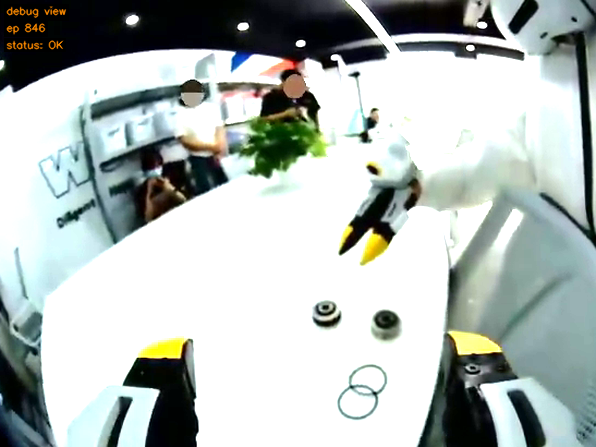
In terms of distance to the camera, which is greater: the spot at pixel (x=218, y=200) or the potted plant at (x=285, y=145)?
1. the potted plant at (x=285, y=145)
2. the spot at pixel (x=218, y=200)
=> 2. the spot at pixel (x=218, y=200)
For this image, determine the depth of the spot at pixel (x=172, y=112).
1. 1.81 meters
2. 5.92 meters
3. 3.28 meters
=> 1. 1.81 meters
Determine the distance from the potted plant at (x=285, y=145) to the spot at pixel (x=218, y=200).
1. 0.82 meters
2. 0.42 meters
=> 2. 0.42 meters
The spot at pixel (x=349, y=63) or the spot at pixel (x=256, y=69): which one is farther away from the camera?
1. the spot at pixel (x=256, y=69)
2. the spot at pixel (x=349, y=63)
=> 2. the spot at pixel (x=349, y=63)
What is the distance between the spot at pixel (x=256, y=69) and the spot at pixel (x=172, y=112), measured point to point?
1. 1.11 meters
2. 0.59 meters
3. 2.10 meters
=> 3. 2.10 meters
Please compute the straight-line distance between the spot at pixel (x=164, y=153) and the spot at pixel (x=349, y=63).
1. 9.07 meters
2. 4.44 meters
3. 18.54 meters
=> 2. 4.44 meters
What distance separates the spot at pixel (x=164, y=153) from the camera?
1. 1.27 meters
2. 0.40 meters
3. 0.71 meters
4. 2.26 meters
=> 4. 2.26 meters
